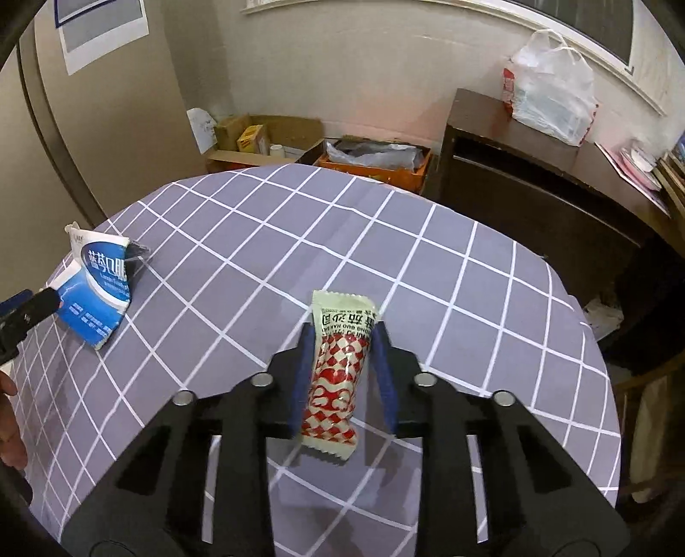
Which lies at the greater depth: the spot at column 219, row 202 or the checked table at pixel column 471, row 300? the spot at column 219, row 202
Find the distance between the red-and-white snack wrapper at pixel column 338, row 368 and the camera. around 11.1 cm
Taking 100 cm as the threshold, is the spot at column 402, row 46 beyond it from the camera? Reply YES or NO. NO
